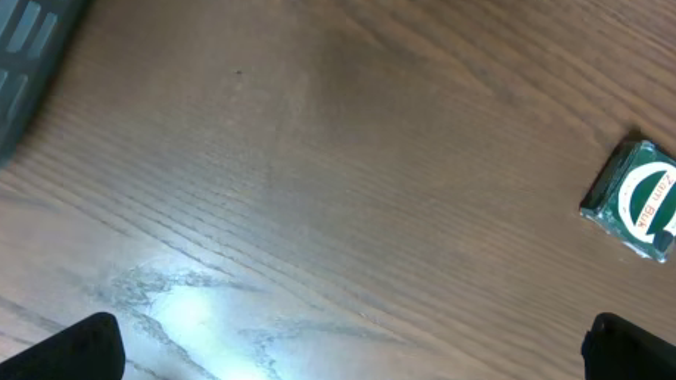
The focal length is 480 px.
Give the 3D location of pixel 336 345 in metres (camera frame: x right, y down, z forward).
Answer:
(-0.001, 0.107, 0.334)

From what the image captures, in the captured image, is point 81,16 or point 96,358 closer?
point 96,358

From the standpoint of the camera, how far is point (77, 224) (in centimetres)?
31.0

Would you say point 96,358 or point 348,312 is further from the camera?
point 348,312

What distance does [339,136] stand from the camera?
1.060 ft

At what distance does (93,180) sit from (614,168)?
35.4 centimetres

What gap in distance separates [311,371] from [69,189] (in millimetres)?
200

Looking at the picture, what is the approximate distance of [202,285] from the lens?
12.64 inches

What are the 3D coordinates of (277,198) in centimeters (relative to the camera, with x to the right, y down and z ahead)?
(-4.0, 0.5, 32.2)

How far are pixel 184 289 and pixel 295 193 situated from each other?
0.096 metres

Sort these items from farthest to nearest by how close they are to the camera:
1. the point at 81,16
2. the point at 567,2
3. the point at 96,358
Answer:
the point at 567,2 → the point at 81,16 → the point at 96,358

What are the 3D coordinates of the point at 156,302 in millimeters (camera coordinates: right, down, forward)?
(-119, 74, 319)

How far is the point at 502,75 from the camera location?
13.06 inches

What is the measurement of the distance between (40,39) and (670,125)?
1.373ft

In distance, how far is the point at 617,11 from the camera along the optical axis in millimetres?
337

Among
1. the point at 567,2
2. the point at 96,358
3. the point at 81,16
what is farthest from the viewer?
the point at 567,2

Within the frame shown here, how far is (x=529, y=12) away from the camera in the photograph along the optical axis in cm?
33.0

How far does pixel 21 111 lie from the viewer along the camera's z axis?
277 mm

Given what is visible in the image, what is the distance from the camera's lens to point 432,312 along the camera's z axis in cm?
33.9

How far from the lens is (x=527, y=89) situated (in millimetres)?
334

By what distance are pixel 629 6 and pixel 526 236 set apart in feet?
0.605

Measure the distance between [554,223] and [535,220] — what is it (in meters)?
0.015
